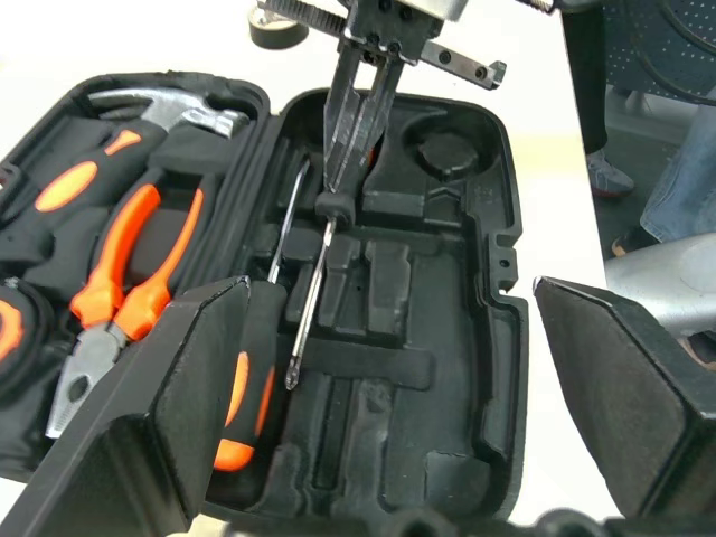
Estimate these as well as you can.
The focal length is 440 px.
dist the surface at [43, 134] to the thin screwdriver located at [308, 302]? 20.2 cm
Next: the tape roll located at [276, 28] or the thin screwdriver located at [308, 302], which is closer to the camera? the thin screwdriver
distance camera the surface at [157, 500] 6.4 cm
